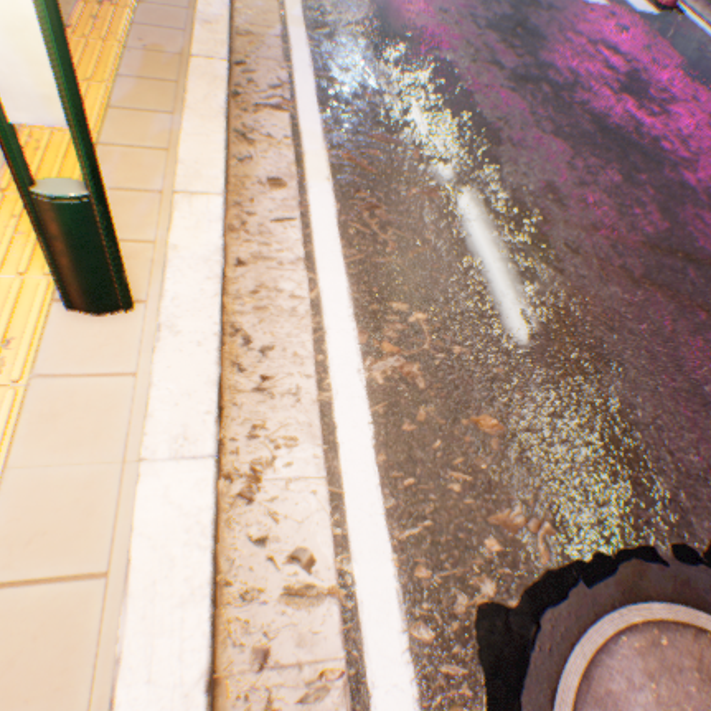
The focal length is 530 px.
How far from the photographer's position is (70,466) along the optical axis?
166cm

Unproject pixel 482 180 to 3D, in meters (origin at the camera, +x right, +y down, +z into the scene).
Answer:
(0.84, -1.14, 3.39)

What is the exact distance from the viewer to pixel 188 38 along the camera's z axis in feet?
11.4

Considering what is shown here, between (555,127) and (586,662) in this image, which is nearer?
(586,662)

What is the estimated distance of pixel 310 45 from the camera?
419 centimetres

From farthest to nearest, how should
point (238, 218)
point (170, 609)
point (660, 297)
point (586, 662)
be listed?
point (660, 297)
point (238, 218)
point (586, 662)
point (170, 609)

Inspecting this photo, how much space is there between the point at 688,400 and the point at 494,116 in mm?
2583

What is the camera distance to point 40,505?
1576mm

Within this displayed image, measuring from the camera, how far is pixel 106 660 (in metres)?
1.37

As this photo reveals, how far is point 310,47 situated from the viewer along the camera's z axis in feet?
13.7

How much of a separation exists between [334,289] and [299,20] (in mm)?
3112

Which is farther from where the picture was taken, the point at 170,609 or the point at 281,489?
the point at 281,489

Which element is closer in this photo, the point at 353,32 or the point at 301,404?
the point at 301,404

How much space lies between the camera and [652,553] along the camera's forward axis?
6.50 feet

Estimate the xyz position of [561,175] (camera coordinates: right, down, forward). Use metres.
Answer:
(1.45, -1.25, 3.60)

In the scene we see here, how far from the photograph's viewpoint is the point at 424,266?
9.16ft

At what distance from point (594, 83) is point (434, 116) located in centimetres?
197

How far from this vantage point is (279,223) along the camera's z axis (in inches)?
110

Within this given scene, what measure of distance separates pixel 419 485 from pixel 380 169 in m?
2.09

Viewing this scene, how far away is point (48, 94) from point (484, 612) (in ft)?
6.56

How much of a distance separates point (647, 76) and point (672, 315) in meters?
3.49

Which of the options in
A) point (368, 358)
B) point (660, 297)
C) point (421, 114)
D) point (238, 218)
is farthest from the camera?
point (421, 114)

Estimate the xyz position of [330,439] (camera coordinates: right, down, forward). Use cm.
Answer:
(-9, 33, 208)
